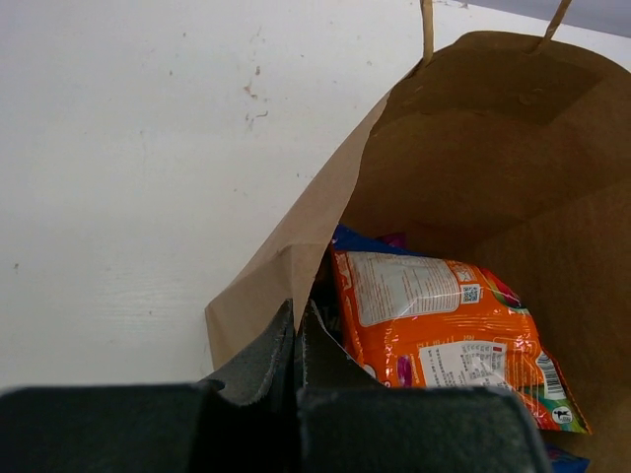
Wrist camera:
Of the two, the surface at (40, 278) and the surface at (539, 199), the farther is the surface at (40, 278).
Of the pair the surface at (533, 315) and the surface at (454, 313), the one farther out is the surface at (533, 315).
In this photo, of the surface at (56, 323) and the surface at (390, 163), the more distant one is the surface at (56, 323).
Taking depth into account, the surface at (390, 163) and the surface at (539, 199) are 11 centimetres apart.
